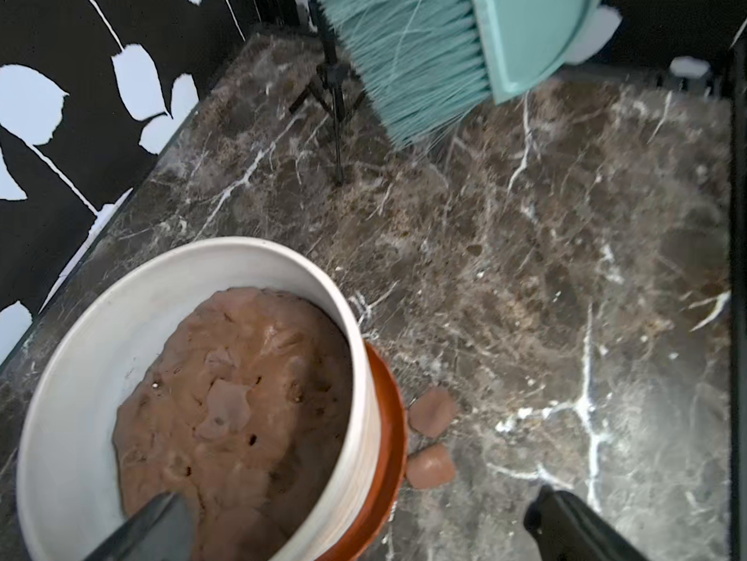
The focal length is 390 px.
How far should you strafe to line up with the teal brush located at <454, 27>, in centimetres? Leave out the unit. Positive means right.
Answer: +4.4
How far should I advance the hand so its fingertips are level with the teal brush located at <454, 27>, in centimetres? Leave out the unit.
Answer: 15.6
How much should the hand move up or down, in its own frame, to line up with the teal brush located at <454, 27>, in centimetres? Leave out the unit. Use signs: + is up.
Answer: +10.8
